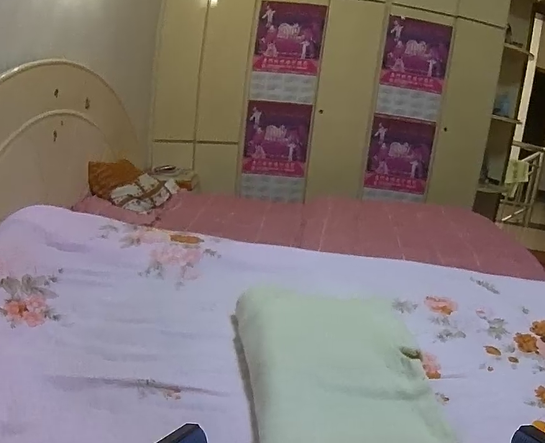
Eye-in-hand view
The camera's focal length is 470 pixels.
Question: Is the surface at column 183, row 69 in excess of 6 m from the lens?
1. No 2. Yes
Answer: 1

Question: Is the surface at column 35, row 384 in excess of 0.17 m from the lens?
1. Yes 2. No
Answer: 1

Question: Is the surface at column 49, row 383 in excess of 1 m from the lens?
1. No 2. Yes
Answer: 1

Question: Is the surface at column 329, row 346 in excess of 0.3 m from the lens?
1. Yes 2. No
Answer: 1

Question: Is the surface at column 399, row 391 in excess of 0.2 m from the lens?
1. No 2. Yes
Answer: 2

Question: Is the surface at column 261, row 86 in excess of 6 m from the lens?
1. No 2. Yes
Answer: 1

